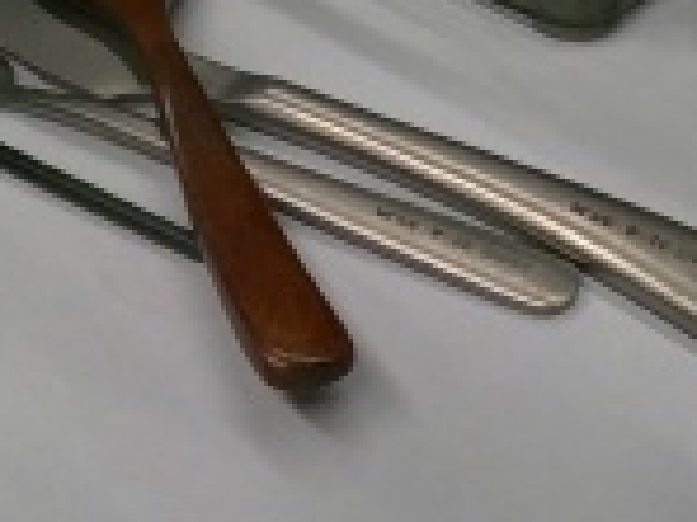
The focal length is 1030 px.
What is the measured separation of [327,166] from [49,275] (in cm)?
5.7

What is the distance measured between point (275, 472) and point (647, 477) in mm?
54

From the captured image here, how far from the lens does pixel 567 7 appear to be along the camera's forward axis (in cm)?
22.4

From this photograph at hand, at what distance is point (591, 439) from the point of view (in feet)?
0.506

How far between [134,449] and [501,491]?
0.057m

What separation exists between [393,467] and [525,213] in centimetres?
5.7

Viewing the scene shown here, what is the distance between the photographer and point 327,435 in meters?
0.157

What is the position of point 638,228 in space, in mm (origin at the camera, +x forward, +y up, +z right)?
(180, 5, 48)

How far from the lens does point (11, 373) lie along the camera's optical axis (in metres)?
0.169

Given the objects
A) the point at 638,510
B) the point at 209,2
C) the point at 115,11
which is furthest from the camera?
the point at 209,2

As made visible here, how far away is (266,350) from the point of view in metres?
0.154

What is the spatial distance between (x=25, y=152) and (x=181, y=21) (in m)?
0.053

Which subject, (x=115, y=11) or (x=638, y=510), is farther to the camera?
(x=115, y=11)

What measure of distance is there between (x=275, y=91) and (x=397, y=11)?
43 mm

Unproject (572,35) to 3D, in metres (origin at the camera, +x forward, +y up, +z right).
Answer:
(0.227, 0.047, 0.046)

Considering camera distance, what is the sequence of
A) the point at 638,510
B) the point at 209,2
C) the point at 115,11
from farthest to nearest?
the point at 209,2 > the point at 115,11 > the point at 638,510

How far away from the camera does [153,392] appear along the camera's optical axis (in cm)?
16.5

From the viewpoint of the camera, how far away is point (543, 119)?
0.681ft

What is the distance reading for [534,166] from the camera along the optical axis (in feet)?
0.650

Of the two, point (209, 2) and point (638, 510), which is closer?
point (638, 510)

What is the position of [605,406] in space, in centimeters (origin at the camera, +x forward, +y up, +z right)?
(15.8, -2.3, 3.9)

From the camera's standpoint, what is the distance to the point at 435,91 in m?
0.216
